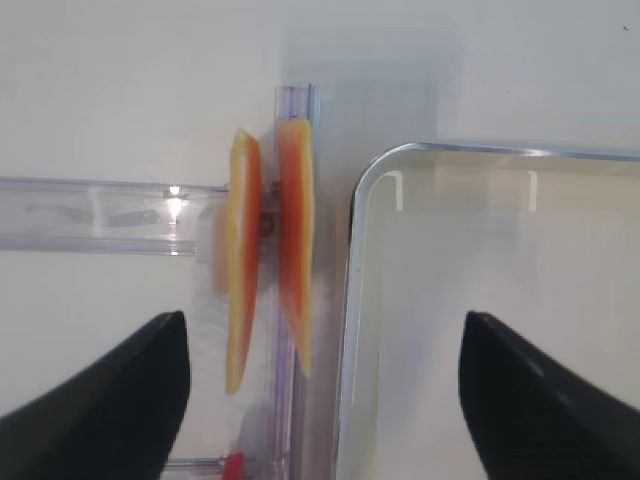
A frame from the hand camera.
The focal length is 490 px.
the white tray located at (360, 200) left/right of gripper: Right.
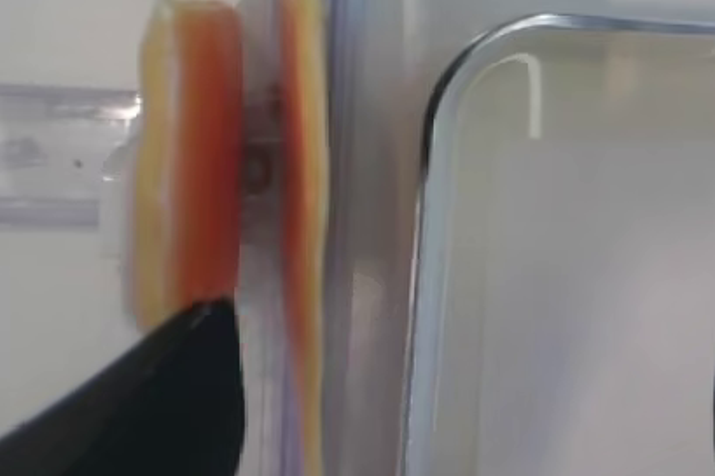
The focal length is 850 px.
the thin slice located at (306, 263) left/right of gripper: Left.
